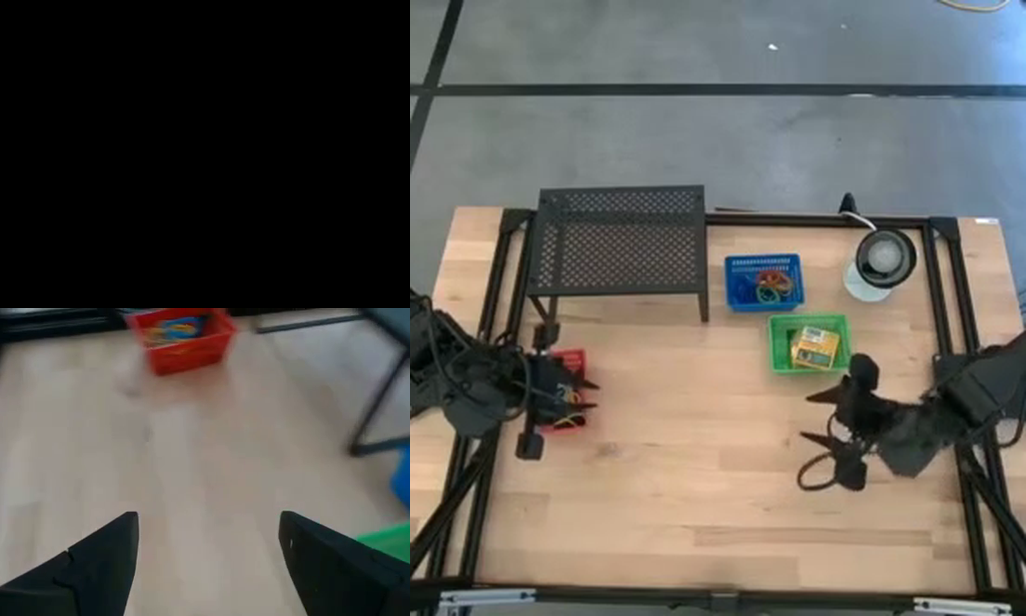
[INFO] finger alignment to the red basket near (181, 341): 1.6 cm left and 8.3 cm up
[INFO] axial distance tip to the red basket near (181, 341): 39.4 cm
